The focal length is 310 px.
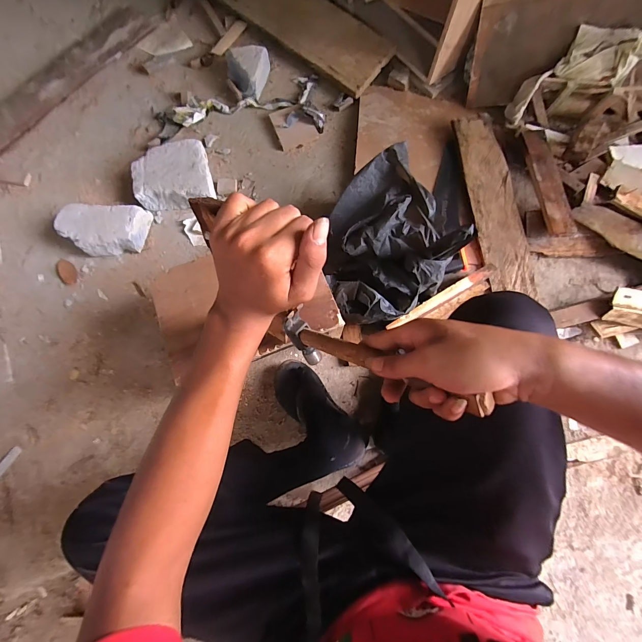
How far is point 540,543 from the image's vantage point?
37.6 centimetres

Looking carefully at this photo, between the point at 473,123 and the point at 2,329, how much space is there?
1372mm

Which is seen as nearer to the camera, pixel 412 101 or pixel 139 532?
pixel 139 532

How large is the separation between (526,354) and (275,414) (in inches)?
24.87

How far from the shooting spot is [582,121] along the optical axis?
897mm

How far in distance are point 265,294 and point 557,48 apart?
1.110 metres

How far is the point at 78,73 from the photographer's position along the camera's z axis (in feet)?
3.174

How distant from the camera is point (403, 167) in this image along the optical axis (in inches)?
28.66

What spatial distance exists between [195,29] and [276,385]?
3.878ft

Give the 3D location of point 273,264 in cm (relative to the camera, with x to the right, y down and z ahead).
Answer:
(-3.5, -4.2, 22.9)

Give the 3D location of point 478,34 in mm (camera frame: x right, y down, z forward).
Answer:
(422, -768, 830)

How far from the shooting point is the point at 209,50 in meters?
0.978

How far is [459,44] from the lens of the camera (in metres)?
0.862

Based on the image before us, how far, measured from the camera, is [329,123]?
0.940m

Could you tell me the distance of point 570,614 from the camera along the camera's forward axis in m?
0.699

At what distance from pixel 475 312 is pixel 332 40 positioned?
1.008m

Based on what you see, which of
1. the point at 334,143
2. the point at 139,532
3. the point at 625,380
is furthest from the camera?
the point at 334,143

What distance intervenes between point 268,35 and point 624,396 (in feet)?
4.246

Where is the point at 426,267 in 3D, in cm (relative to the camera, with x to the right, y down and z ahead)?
(21.9, -11.0, 64.3)

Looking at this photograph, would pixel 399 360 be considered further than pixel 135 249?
No

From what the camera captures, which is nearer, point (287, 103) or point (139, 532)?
point (139, 532)

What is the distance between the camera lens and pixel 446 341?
228 millimetres

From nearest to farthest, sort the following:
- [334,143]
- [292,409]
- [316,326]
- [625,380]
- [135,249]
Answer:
[625,380] < [316,326] < [292,409] < [135,249] < [334,143]
